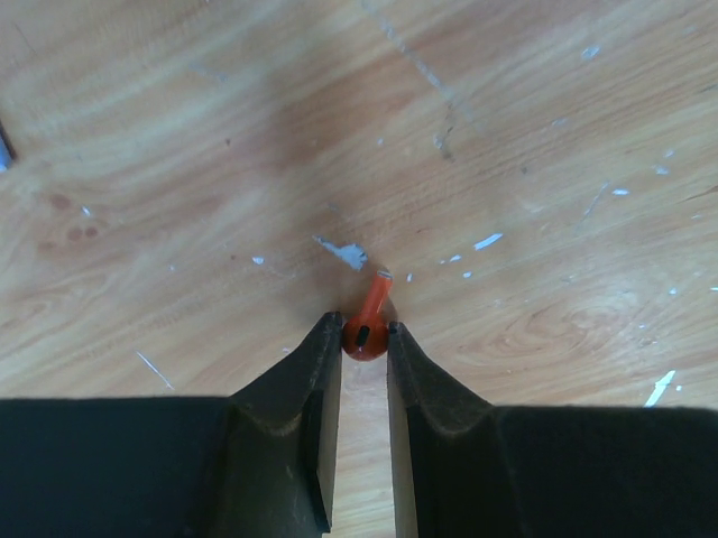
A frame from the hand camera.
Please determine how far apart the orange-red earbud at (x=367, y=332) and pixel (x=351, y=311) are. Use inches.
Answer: Looks like 0.4 inches.
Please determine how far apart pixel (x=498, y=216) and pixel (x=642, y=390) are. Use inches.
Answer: Looks like 4.1 inches.
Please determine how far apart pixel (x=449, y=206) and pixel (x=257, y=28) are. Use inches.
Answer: Looks like 2.6 inches.
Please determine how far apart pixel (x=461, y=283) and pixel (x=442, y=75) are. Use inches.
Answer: Looks like 2.5 inches.
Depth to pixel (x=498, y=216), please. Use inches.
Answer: Depth: 5.0 inches.
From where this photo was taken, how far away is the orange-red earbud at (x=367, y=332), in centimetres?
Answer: Its depth is about 14.3 centimetres.
